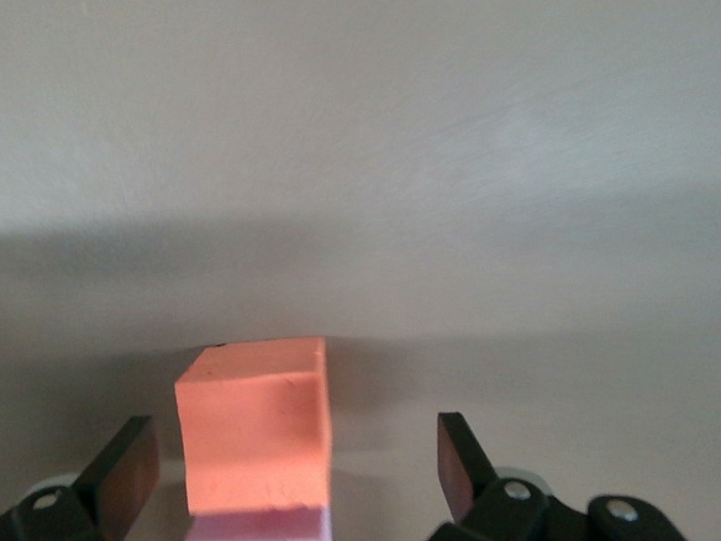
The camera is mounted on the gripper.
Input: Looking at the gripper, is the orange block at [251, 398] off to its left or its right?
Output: For the orange block at [251, 398], it's left.
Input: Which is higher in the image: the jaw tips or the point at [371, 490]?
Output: The jaw tips are higher in the image.
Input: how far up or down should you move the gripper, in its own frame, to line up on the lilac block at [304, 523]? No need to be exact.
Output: It's 7 cm down in the gripper's frame.
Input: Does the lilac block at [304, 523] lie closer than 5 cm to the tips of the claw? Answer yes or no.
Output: No
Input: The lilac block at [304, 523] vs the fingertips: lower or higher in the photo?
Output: In the photo, the lilac block at [304, 523] appears lower than the fingertips.
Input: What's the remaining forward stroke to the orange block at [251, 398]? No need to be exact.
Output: I'd say 3 cm.
